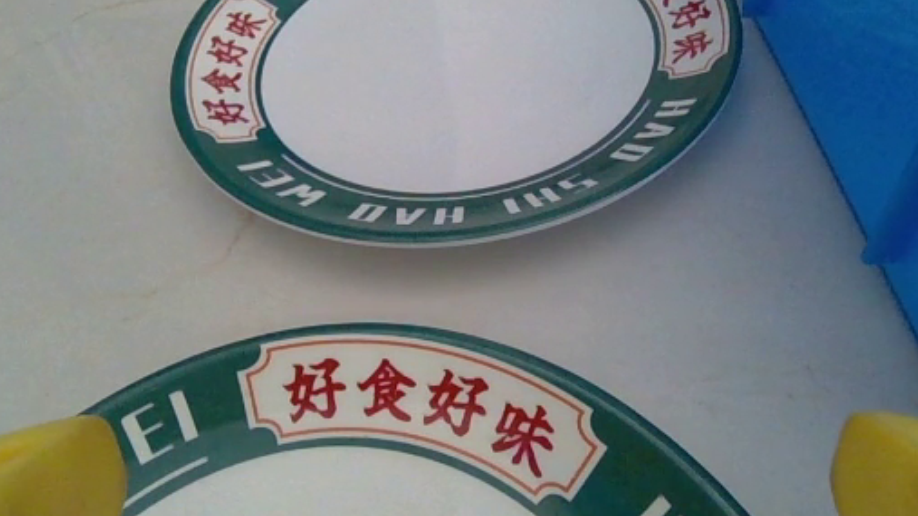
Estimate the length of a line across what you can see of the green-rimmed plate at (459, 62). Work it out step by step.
Actual size: about 17.3 cm
Opposite edges: (175, 112), (738, 18)
Apparent size = sqrt((738 - 175)^2 + (112 - 18)^2) = 571 px
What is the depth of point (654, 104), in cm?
20.7
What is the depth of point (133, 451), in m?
0.148
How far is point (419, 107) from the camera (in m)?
0.228
